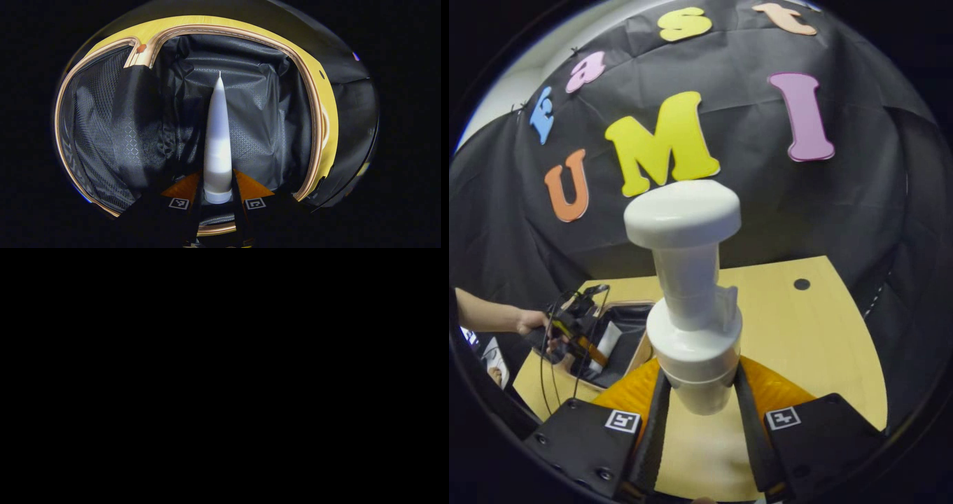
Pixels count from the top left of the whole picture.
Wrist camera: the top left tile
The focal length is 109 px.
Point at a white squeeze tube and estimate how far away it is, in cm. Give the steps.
Position in the image: (217, 137)
Opposite edges: (205, 137), (229, 137)
Apparent size = 229 − 205 = 24 px
Actual size ≈ 2.7 cm
Distance = focal length × actual size ÷ apparent size = 109 × 2.7 ÷ 24 = 12.3 cm
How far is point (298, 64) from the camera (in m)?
0.130
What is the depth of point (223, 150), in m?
0.112
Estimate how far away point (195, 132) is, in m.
0.152
